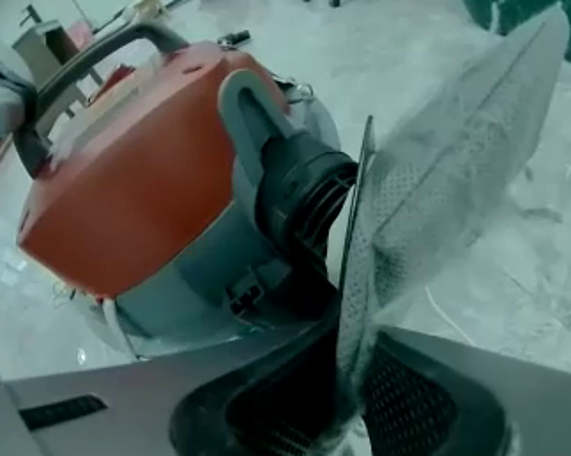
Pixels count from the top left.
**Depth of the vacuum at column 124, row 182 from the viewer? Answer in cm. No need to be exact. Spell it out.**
Twelve centimetres

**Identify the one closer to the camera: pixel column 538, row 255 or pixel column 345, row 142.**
Pixel column 538, row 255

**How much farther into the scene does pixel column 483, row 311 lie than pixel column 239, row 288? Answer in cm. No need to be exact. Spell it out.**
Nineteen centimetres

